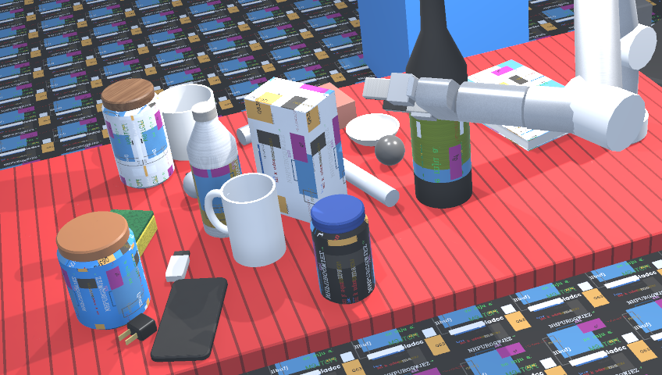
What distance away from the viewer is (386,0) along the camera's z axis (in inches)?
114.73

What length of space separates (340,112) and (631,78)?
1.380 ft

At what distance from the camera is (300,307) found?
1.18 meters

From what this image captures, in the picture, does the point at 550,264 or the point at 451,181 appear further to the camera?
the point at 451,181

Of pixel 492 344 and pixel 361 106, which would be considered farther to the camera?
pixel 492 344

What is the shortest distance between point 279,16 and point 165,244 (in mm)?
2533

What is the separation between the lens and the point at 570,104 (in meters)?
0.98

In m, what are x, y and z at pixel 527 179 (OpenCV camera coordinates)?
(0.264, -0.011, 1.349)

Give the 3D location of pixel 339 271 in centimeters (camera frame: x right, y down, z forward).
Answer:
(1.0, 9.5, 113.9)

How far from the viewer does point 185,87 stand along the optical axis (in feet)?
5.00

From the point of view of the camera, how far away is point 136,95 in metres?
1.37

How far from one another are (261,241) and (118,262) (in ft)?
0.60

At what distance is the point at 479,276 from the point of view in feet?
3.90

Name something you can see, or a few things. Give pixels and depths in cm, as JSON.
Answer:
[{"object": "phone", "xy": [190, 320], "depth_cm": 116.7}, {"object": "jar", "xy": [102, 269], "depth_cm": 113.1}]

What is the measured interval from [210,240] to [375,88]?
14.45 inches

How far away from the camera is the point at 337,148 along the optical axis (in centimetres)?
129.5

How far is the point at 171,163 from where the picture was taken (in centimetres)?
145.0

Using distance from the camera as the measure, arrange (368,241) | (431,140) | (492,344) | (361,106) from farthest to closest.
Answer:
(492,344), (361,106), (431,140), (368,241)
